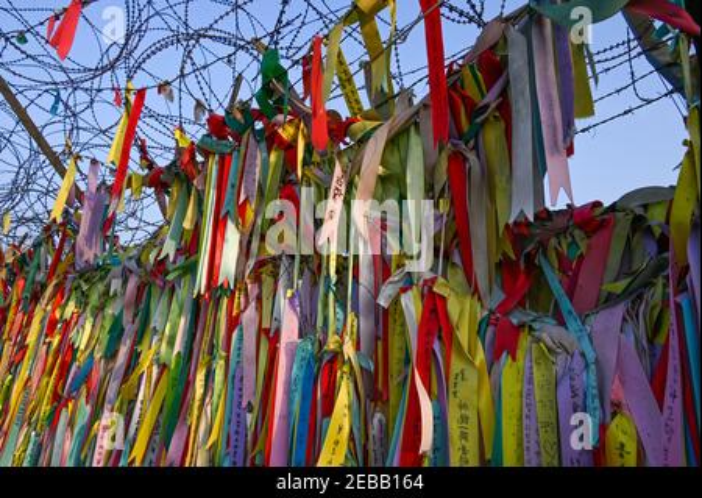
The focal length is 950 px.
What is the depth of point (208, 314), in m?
2.836
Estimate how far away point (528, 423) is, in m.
2.102
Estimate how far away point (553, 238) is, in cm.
222.7
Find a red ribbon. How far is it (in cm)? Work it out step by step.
Pixel: (319, 99)
Opposite edges: (315, 36), (320, 149)
Size in pixels = √((320 - 315)² + (149 - 36)²) = 113 px
True size ≈ 30.0 cm
Depth = focal length × true size / size in pixels = 950 × 30.0 / 113 = 252.2 cm
